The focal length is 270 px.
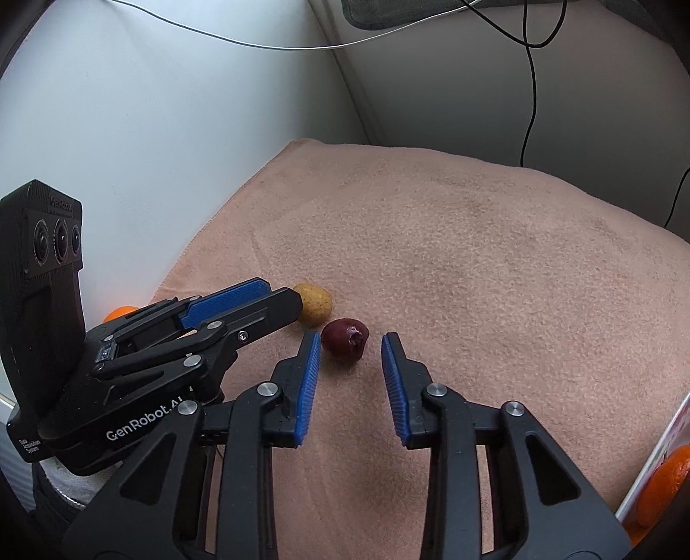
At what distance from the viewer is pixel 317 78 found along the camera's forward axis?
0.297 metres

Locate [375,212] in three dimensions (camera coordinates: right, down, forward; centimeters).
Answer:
(2.1, -4.4, 19.1)

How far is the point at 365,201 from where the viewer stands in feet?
0.660

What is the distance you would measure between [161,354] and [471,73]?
0.363 metres

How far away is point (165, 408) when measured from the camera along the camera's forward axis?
0.064m

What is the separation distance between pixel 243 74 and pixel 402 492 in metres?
0.376

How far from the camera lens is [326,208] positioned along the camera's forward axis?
0.698 ft

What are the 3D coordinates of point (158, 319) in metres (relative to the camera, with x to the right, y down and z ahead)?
(-0.108, 0.027, 0.123)

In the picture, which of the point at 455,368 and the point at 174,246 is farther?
the point at 174,246

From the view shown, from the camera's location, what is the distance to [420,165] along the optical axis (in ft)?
0.665

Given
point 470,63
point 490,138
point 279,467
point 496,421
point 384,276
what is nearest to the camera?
point 496,421

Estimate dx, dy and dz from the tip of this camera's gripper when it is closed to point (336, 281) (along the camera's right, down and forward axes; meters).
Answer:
(-0.008, -0.031, 0.040)

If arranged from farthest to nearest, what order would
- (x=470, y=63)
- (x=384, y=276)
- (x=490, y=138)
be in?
(x=490, y=138) → (x=470, y=63) → (x=384, y=276)

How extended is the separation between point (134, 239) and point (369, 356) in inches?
9.36

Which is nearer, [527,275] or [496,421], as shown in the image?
[496,421]

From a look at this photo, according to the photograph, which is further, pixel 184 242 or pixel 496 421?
pixel 184 242

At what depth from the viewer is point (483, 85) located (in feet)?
0.719

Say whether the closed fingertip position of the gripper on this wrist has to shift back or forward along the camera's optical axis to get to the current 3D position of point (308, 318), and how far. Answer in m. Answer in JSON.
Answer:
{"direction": "forward", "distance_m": 0.020}

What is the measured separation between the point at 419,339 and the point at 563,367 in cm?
8.0

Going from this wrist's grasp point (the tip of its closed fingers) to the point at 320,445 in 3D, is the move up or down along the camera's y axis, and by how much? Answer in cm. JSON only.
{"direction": "down", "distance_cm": 5.4}

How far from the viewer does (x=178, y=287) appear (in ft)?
0.740

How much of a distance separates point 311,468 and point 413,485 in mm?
53

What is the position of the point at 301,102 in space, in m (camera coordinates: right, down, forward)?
(-0.060, -0.224, 0.296)

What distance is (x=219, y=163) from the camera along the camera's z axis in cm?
24.6

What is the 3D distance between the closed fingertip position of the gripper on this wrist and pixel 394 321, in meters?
0.029

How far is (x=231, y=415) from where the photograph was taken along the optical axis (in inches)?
2.53

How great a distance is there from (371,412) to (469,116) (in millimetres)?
337
